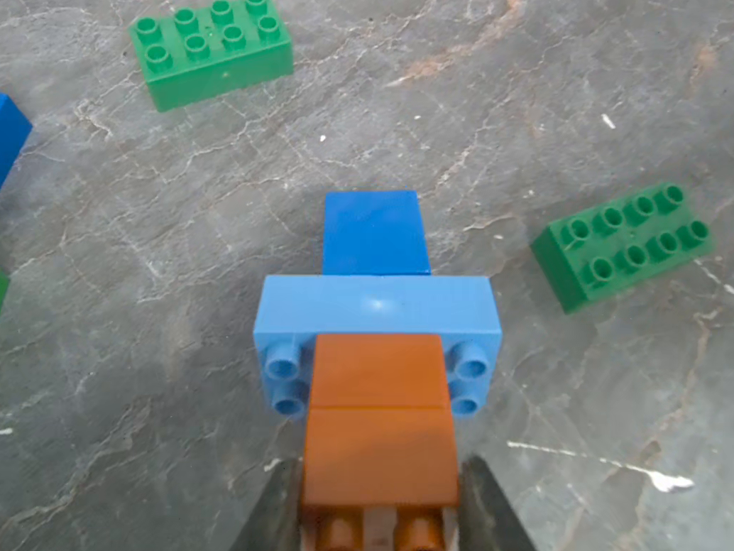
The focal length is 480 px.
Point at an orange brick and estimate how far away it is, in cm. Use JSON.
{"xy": [365, 368], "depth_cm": 11.2}
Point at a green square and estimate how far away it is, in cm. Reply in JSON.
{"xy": [219, 49], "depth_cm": 20.8}
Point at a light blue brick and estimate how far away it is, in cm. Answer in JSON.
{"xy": [309, 306], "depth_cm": 12.6}
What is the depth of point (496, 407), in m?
0.175
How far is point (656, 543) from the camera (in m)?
0.161
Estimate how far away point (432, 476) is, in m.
0.094
